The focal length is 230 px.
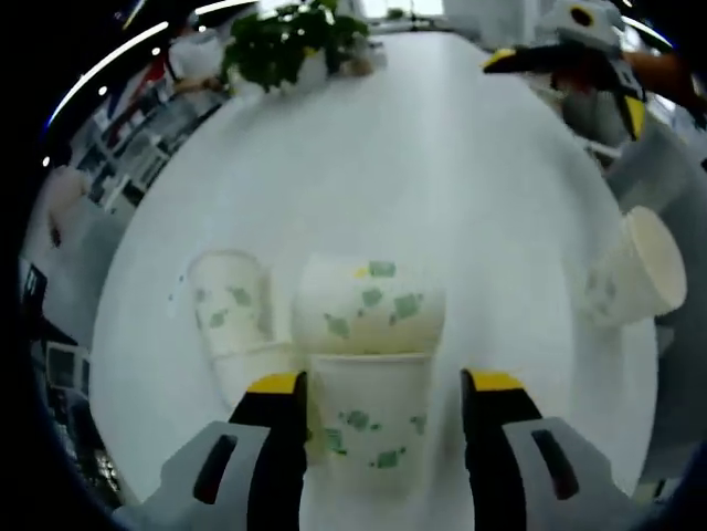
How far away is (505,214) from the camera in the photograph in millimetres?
204

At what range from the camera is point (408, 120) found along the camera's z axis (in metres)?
0.307

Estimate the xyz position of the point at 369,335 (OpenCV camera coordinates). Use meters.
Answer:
(-0.004, 0.032, 0.117)

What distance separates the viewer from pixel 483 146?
0.255m

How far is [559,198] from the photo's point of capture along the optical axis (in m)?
0.202

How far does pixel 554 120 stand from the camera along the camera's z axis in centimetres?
28.0

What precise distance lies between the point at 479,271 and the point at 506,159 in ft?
0.554

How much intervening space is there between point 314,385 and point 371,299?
0.181ft

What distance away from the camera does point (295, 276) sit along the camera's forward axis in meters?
0.211

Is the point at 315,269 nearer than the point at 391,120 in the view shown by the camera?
Yes

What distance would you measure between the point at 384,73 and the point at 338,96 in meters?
0.178

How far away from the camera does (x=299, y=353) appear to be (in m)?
0.124

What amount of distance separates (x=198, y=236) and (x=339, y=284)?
0.972 feet

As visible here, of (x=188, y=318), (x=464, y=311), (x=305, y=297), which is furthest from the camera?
(x=188, y=318)

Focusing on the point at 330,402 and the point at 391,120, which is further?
the point at 391,120

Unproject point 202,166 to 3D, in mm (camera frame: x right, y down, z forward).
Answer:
(-415, -250, 399)

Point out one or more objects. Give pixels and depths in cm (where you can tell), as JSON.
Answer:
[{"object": "potted plant", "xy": [294, 44]}, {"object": "green-patterned paper cup", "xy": [370, 426], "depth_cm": 9.5}, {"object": "white table", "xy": [442, 166], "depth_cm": 24.6}]

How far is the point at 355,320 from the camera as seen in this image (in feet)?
0.394
